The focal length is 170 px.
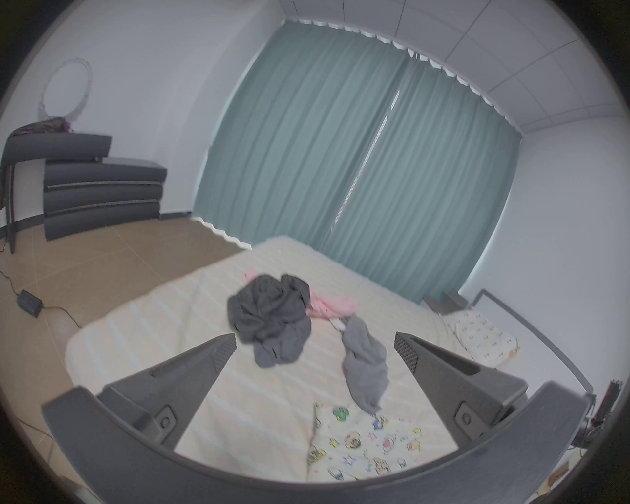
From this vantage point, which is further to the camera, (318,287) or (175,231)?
(175,231)

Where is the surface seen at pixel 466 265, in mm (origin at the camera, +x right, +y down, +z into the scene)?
(1718, 161, 1520)

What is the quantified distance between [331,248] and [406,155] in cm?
117.4

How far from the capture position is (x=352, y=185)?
1500mm

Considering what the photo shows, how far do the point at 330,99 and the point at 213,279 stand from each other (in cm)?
182.1

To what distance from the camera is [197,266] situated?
3.866ft

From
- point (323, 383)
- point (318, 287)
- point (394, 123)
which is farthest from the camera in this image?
point (394, 123)

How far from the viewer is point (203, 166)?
5.473 feet

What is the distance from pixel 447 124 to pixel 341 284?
1893 millimetres

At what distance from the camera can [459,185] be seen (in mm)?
1317

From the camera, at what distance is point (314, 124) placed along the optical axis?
140.2 cm

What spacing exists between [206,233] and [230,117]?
1350mm

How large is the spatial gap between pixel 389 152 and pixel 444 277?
4.743 feet

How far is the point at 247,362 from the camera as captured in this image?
0.363m

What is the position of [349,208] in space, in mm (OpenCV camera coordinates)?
(332, -407, 1572)

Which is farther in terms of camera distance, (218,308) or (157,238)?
(157,238)

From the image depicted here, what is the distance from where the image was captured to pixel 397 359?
1.953 feet

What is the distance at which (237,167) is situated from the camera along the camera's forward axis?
5.335 feet

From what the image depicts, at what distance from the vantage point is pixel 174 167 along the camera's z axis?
1.330 m

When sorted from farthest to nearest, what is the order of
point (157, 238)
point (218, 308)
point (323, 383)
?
point (157, 238) > point (218, 308) > point (323, 383)

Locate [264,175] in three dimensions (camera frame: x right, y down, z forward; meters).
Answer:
(-0.507, -0.781, 1.608)

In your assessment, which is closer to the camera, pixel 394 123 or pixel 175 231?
pixel 394 123

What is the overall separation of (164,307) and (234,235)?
161.4 cm
